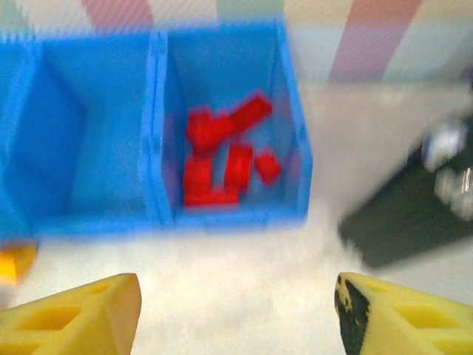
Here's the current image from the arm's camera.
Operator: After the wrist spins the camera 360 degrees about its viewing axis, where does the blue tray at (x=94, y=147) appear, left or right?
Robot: left
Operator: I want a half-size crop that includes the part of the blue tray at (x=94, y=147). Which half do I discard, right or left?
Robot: right
